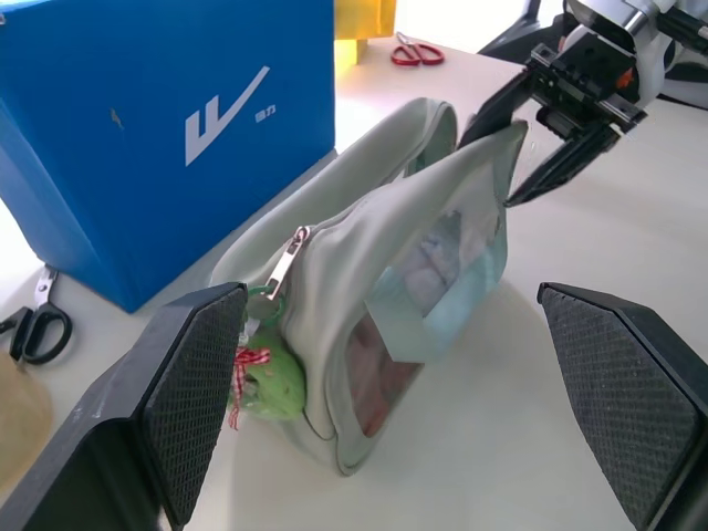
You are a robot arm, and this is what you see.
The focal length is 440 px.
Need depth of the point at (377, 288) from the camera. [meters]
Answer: It's roughly 0.210 meters from the lens.
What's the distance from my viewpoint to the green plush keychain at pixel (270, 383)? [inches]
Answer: Estimated at 8.5 inches.
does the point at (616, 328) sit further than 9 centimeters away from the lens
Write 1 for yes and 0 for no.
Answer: 0
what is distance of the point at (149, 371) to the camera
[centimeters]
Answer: It's 6.3 centimeters away.
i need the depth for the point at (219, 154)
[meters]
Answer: Its depth is about 0.376 meters.
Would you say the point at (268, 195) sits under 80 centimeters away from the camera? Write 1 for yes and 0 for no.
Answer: 1
